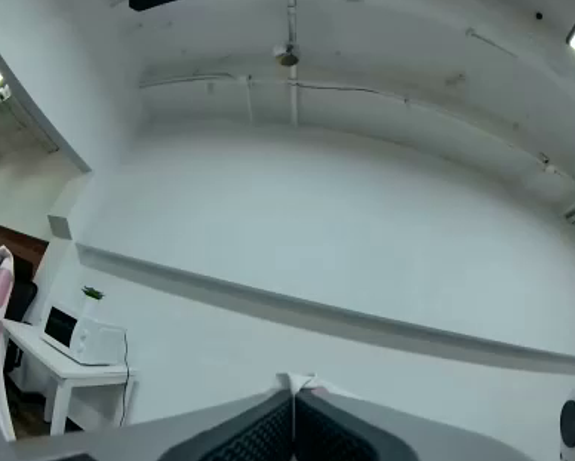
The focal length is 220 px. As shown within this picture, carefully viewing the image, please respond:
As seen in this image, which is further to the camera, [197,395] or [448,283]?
[448,283]

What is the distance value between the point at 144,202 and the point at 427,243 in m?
2.154

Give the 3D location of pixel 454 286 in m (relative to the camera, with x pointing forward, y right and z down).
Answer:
(1.169, 1.055, 0.314)

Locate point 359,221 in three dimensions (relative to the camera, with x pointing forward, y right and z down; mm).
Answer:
(1457, 475, -68)

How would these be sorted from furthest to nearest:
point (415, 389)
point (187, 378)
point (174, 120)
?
point (174, 120) → point (187, 378) → point (415, 389)

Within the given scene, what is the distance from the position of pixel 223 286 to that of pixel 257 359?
0.526 m

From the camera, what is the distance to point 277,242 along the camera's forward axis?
140.6cm

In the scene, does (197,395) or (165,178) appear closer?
(197,395)

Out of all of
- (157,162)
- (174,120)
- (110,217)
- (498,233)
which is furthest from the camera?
(174,120)

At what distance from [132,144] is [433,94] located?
9.348 ft

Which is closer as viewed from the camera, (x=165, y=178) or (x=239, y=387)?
(x=239, y=387)

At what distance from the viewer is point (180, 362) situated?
1178 millimetres

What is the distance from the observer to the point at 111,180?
193.6cm

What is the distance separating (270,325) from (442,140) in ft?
6.620

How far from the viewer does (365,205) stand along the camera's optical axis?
1527 mm

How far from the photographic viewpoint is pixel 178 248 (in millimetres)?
1441

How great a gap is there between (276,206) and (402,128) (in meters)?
1.267

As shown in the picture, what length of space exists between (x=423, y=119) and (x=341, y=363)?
192.0 centimetres

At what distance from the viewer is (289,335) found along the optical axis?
122.7 cm

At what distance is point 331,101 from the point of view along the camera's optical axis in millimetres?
1769

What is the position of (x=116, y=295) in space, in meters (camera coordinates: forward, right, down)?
(1.451, -1.332, 0.440)

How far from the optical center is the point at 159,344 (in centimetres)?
124.2

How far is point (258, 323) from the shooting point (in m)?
1.280
